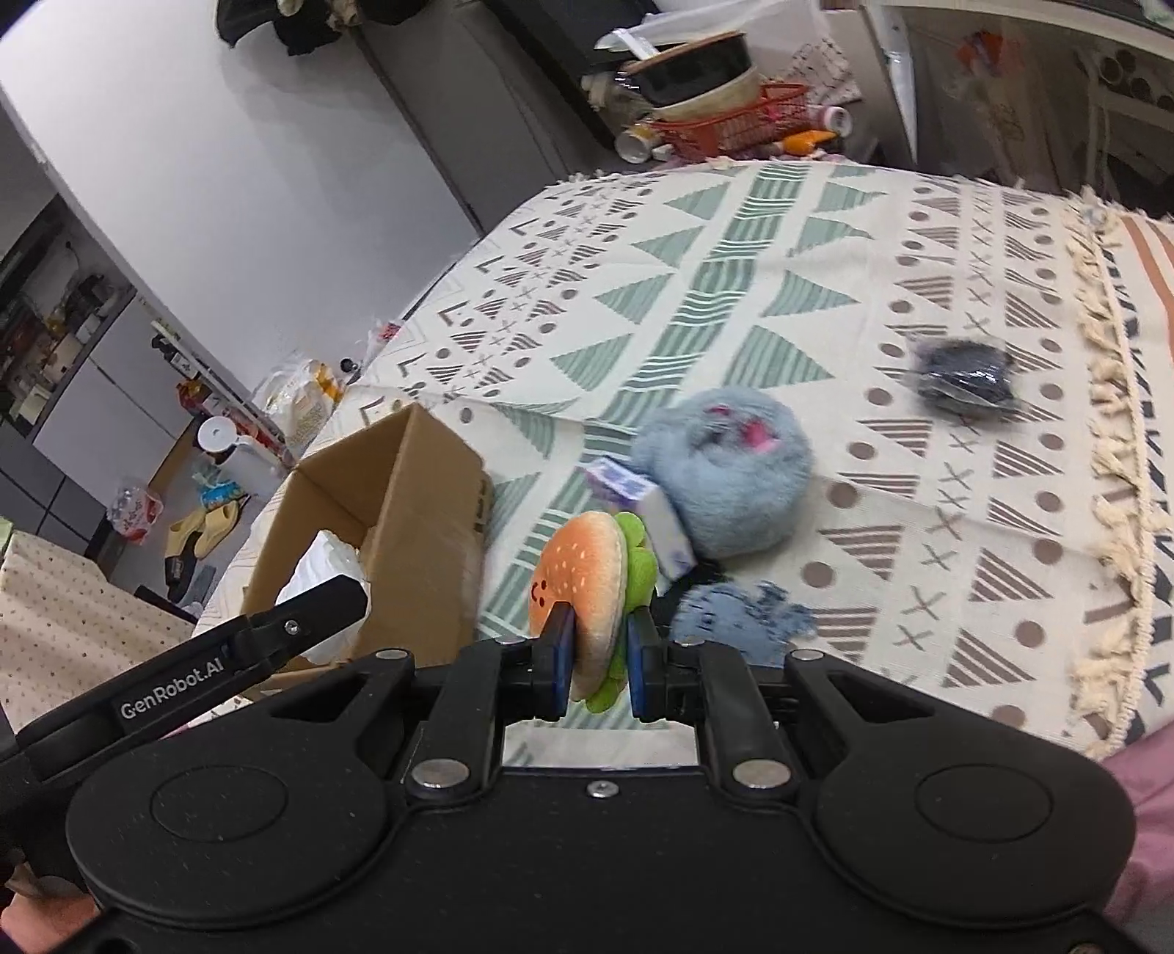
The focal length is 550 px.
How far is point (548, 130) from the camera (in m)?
0.756
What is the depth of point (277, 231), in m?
1.207
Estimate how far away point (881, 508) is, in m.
0.276
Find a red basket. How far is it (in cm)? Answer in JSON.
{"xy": [780, 111], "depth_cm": 56.7}
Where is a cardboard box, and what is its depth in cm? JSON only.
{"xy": [401, 488], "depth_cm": 32.6}
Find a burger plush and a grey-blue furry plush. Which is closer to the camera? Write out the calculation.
Burger plush: pixel (596, 564), depth ≈ 13.4 cm
Grey-blue furry plush: pixel (727, 455), depth ≈ 27.9 cm
Comparison: 13.4 < 27.9
Answer: burger plush
